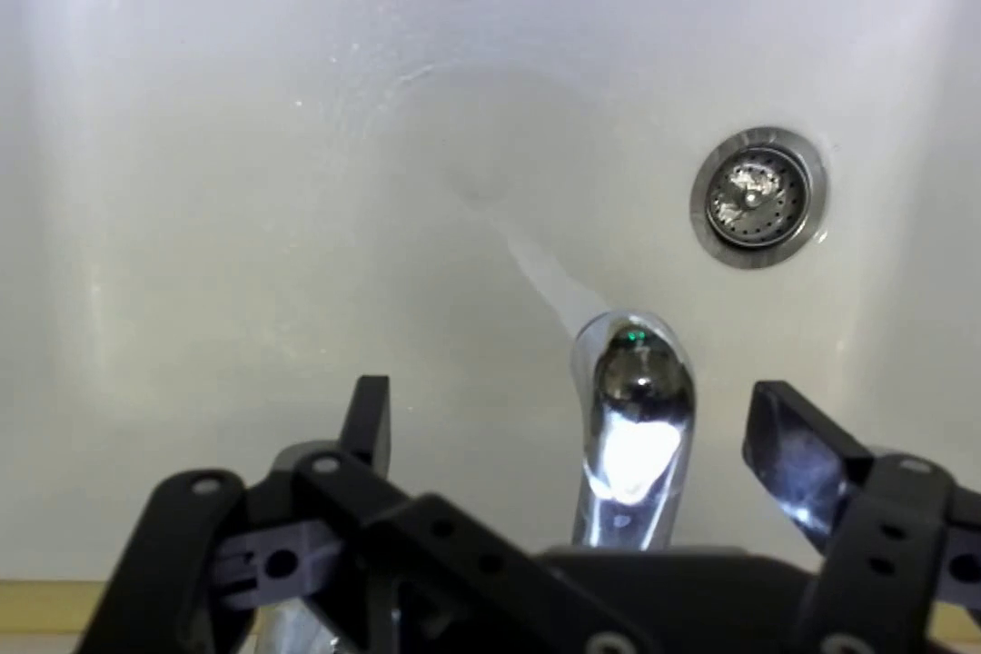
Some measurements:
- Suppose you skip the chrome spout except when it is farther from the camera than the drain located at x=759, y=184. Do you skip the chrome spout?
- yes
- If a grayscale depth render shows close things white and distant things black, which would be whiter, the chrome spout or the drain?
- the chrome spout
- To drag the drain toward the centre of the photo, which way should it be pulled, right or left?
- left
